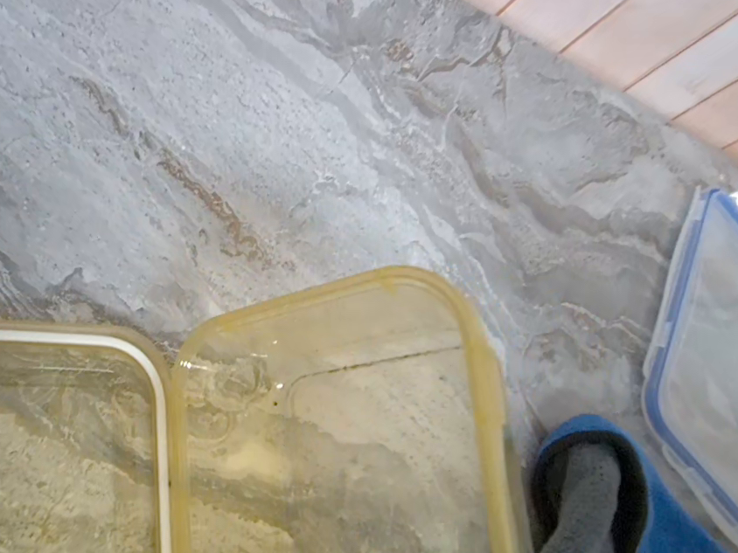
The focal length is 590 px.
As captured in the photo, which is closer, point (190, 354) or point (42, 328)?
point (42, 328)

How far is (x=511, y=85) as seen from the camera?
45.9cm

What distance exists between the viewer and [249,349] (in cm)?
26.8

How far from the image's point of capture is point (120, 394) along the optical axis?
0.223 m

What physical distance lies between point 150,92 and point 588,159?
0.328m

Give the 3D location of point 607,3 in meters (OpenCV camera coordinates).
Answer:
(0.164, -0.188, 0.525)

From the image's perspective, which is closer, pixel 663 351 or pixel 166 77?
pixel 166 77

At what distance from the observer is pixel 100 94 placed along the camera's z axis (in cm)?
25.8

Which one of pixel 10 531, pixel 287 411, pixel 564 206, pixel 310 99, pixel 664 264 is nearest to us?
pixel 10 531

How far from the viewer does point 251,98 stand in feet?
1.027

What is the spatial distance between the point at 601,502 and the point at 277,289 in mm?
182

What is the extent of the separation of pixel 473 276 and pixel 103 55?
0.236 m

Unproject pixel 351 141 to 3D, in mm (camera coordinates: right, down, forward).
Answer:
(-14, -71, 349)

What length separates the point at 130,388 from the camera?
226mm

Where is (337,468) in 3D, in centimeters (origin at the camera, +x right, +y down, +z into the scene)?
(-1.6, 8.5, 27.9)

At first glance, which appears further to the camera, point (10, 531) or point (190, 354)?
point (190, 354)

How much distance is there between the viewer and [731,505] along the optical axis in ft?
1.481

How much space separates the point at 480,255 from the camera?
38.6cm

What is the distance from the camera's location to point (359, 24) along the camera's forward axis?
1.256 ft

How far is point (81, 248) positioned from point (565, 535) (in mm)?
257

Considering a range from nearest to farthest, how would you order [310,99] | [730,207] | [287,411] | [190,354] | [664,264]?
[190,354], [287,411], [310,99], [664,264], [730,207]

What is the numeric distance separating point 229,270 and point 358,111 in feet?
0.440

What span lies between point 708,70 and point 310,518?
20.05 inches
